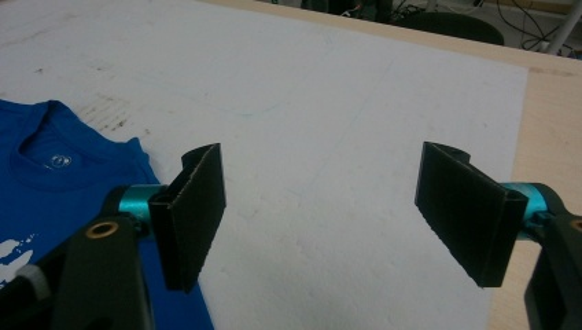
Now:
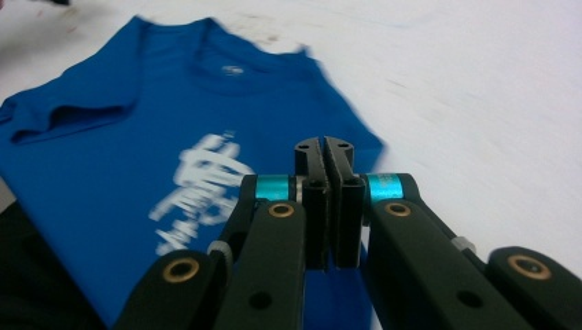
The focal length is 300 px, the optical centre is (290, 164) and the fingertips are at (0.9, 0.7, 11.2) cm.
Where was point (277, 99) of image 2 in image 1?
[97, 196]
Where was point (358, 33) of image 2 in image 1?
[205, 121]
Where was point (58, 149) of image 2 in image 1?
out of view
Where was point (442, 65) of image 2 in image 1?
[274, 158]
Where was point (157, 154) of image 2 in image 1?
out of view
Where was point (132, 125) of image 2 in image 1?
out of view
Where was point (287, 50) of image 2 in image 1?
[130, 137]
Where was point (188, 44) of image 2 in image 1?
[24, 128]
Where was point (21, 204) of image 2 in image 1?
out of view
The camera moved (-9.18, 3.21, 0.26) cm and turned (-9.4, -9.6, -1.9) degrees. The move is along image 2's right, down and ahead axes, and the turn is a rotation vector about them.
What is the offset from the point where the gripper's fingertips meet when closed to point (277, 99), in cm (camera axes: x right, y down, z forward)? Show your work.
In image 1: (97, 196)
Lens distortion: small
Without the rotation = (97, 196) rotated by (9.4, 9.6, 1.9) degrees = (162, 141)
Parallax in x = 162 - 277 = -115 px
Pixels from centre = 162 - 290 = -128 px
Depth = (focal length * move right - pixels from centre * move ahead) / parallax = (300 * (-9.18) - (-128) * 0.26) / (-115) = (-2754 - (-33.28)) / (-115) = -2720.72 / (-115) = 23.7 cm
Right of the camera = (x - centre x) * depth / focal length = (277 - 290) * 23.7 / 300 = -1.0 cm
Down from the camera = (y - centre y) * depth / focal length = (99 - 164) * 23.7 / 300 = -5.1 cm
Offset = (right, down, depth) - fingertips = (-1.0, -5.1, 23.7) - (0.9, 0.7, 11.2) = (-1.9, -5.8, 12.5) cm
Between the fingers? no
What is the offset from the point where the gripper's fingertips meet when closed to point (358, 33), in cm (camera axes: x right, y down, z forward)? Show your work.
In image 1: (205, 121)
Lens distortion: small
Without the rotation = (205, 121) rotated by (9.4, 9.6, 1.9) degrees = (258, 69)
Parallax in x = 258 - 358 = -100 px
Pixels from centre = 258 - 290 = -32 px
Depth = (focal length * move right - pixels from centre * move ahead) / parallax = (300 * (-9.18) - (-32) * 0.26) / (-100) = (-2754 - (-8.32)) / (-100) = -2745.68 / (-100) = 27.5 cm
Right of the camera = (x - centre x) * depth / focal length = (358 - 290) * 27.5 / 300 = 6.2 cm
Down from the camera = (y - centre y) * depth / focal length = (33 - 164) * 27.5 / 300 = -12.0 cm
Offset = (right, down, depth) - fingertips = (6.2, -12.0, 27.5) - (0.9, 0.7, 11.2) = (5.3, -12.7, 16.3) cm
Between the fingers? no
